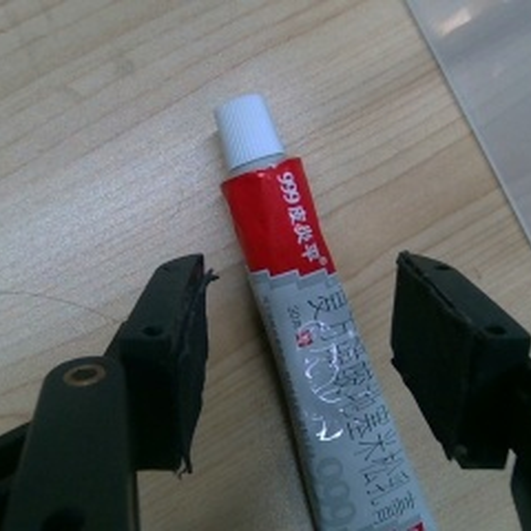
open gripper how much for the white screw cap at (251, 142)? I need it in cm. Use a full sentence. From the image, the width of the white screw cap at (251, 142) is estimated at 1.3 centimeters.
